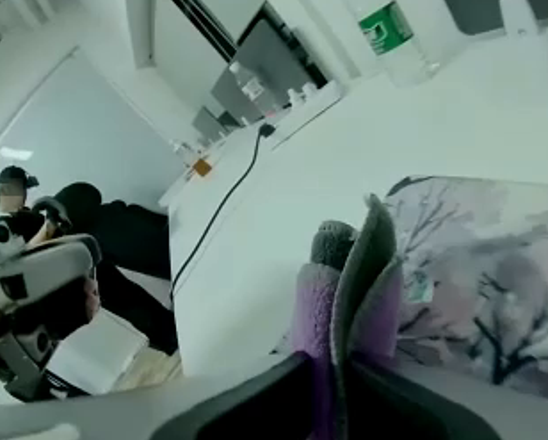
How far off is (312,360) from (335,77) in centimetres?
76.2

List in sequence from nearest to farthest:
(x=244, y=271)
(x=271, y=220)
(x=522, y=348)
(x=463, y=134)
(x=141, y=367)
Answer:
(x=522, y=348)
(x=463, y=134)
(x=244, y=271)
(x=271, y=220)
(x=141, y=367)

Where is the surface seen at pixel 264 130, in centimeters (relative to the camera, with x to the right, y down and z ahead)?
(-2.7, -21.2, 63.3)

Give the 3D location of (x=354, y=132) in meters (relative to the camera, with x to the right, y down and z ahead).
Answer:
(0.115, -0.129, 0.369)

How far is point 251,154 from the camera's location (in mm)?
784

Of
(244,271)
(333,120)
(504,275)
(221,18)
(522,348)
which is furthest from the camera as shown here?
(221,18)

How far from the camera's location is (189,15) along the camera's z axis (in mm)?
1282

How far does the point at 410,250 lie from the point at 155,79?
2877mm

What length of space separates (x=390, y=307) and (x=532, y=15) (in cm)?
39.5

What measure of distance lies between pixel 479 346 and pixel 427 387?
0.215 feet

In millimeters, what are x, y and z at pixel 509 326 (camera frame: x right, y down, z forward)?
(109, 52, 91)

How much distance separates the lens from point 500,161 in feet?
0.492

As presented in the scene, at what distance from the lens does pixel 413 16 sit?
35.9 cm

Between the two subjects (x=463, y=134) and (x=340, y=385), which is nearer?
(x=340, y=385)

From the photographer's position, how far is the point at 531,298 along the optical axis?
9.0cm

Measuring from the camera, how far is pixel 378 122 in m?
0.336

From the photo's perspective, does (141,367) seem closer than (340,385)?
No

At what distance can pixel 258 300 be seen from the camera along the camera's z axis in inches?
10.53

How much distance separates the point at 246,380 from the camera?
0.261 ft

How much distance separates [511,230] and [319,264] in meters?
0.117

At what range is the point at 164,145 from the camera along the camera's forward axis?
2584 millimetres

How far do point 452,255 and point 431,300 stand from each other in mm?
32

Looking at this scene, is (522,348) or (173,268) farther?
(173,268)
